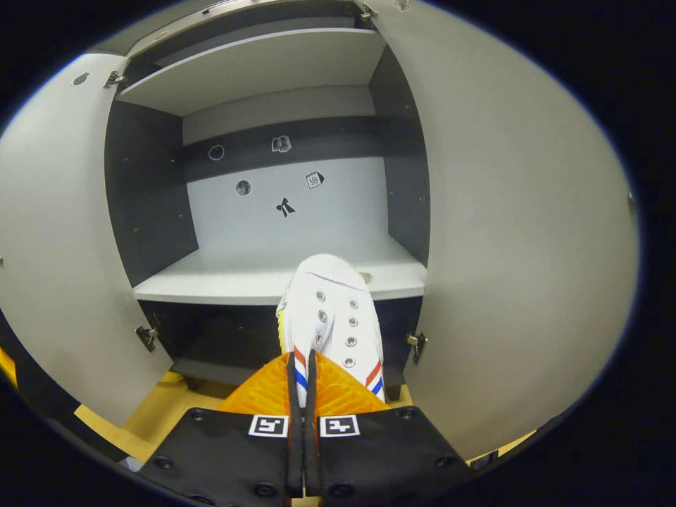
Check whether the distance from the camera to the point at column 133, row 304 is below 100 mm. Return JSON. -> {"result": false}
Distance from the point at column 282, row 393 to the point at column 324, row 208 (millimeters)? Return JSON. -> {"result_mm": 459}
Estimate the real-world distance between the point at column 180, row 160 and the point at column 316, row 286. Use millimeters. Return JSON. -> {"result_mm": 538}
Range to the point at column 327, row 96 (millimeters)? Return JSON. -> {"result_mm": 400}
